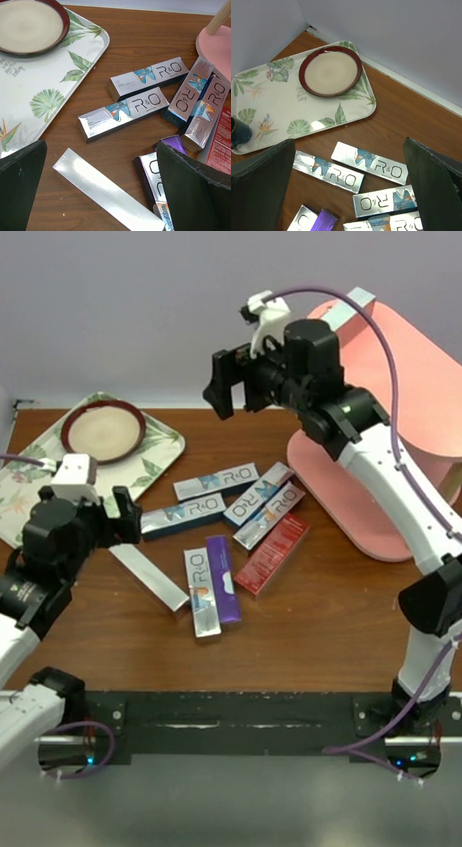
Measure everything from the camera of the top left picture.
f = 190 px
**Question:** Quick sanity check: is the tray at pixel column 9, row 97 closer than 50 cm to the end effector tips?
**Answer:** yep

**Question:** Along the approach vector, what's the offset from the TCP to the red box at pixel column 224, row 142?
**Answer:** about 13.5 cm

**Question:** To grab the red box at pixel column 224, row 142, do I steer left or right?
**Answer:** right

